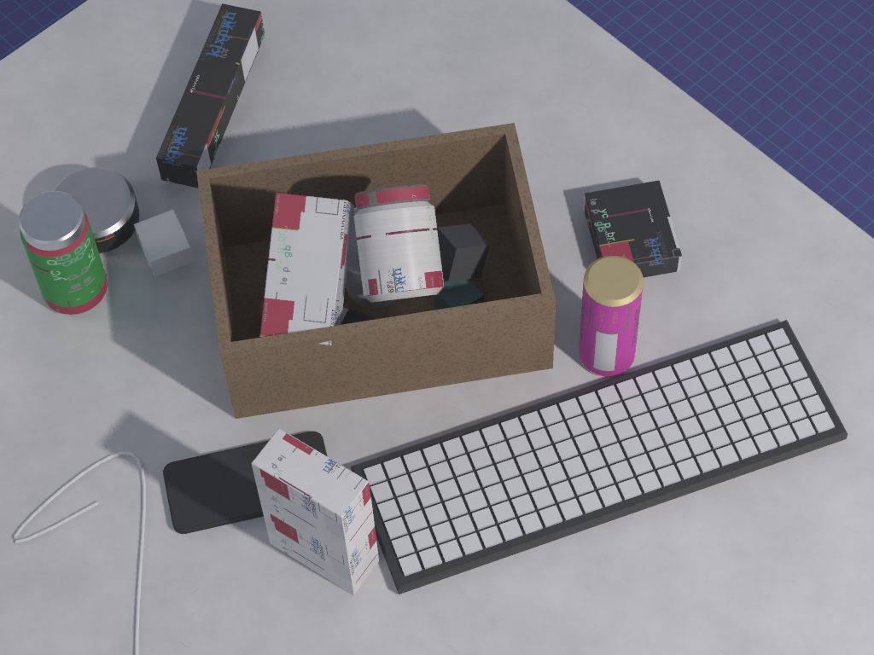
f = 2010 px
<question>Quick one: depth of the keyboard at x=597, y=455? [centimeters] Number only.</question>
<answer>182</answer>
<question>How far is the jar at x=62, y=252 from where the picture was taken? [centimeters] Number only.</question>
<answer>184</answer>
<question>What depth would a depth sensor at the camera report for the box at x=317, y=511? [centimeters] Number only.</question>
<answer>166</answer>
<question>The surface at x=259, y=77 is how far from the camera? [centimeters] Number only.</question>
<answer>207</answer>
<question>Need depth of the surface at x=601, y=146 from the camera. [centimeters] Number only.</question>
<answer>202</answer>
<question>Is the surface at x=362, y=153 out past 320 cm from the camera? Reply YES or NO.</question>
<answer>NO</answer>
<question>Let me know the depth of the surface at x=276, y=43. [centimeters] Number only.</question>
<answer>210</answer>
